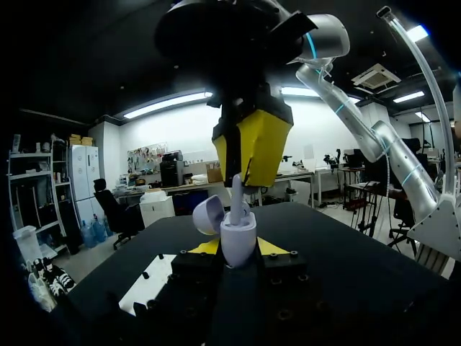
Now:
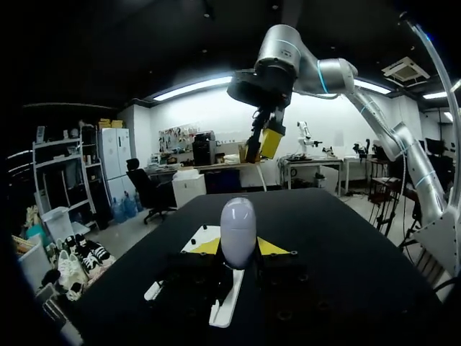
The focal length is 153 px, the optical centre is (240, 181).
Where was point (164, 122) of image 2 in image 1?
[133, 142]
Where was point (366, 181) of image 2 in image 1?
[340, 190]
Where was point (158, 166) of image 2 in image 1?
[127, 188]
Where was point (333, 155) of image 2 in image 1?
[303, 168]
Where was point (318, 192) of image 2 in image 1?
[294, 204]
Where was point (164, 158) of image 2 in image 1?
[132, 180]
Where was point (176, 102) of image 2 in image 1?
[145, 121]
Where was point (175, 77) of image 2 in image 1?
[145, 93]
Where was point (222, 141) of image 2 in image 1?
[190, 161]
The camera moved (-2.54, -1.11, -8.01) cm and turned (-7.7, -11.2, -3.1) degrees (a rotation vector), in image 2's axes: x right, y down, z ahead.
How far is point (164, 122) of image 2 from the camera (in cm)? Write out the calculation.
In image 1: (133, 142)
Lens distortion: too large to triangulate
Estimated depth ≈ 333.3 cm
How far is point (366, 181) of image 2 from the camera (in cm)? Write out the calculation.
In image 1: (340, 190)
Lens distortion: too large to triangulate
Estimated depth ≈ 264.2 cm
